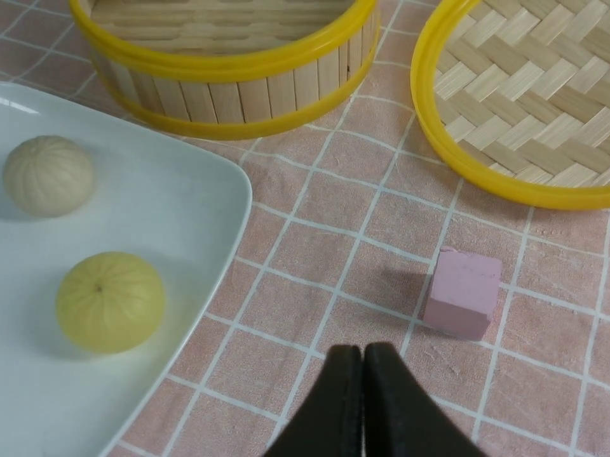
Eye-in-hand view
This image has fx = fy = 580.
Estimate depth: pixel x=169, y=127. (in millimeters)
415

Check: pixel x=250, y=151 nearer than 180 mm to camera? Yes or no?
no

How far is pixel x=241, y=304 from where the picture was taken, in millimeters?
343

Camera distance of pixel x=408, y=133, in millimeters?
407

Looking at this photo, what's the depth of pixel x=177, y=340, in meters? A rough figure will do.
0.32

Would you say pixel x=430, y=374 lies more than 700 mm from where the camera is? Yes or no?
no

